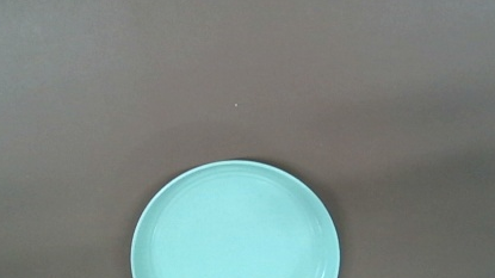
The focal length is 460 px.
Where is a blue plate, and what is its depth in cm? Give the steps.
Position in the image: (235, 254)
Edges: (131, 257), (339, 257)
Size in pixels = 339 - 131 = 208 px
Actual size ≈ 19.8 cm
Depth = focal length · actual size / size in pixels = 460 · 19.8 / 208 = 43.8 cm
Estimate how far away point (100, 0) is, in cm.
41.0
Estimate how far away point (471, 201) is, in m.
0.450
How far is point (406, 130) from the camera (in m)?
0.435
